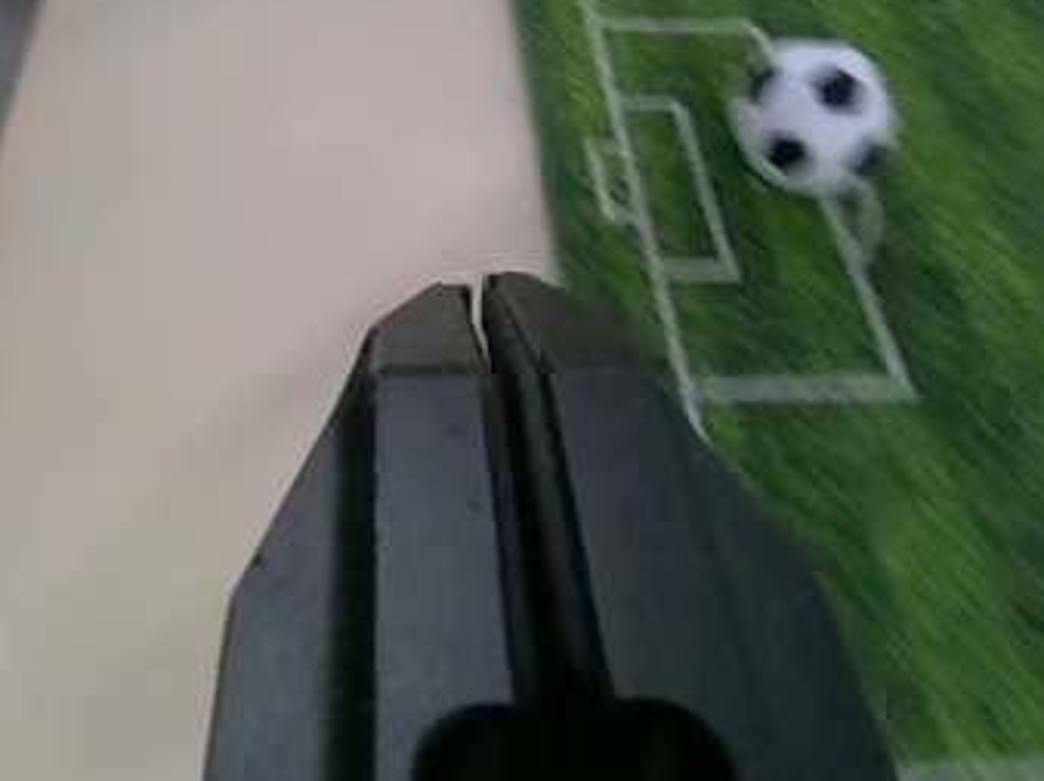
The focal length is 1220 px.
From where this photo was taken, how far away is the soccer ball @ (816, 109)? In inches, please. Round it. 7 inches
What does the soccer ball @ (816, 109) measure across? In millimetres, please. 24 millimetres
